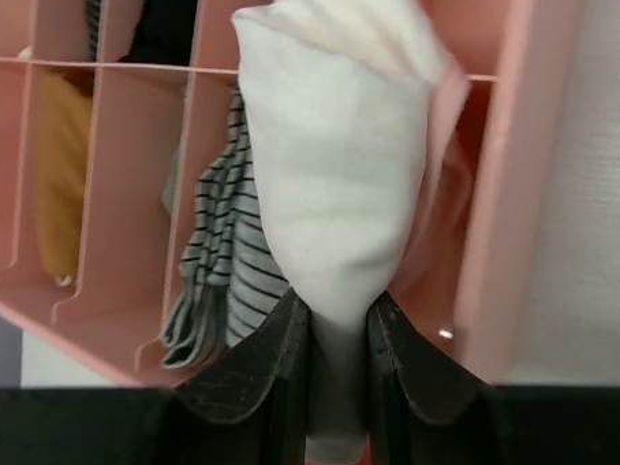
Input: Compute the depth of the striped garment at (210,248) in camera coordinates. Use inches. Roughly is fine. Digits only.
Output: 8
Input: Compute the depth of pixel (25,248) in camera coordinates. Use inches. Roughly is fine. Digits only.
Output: 11
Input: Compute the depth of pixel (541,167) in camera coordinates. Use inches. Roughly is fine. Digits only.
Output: 7
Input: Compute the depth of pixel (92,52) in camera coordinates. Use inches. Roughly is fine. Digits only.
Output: 11
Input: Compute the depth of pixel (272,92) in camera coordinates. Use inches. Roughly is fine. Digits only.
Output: 5
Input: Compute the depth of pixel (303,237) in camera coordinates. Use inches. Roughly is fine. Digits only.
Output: 5
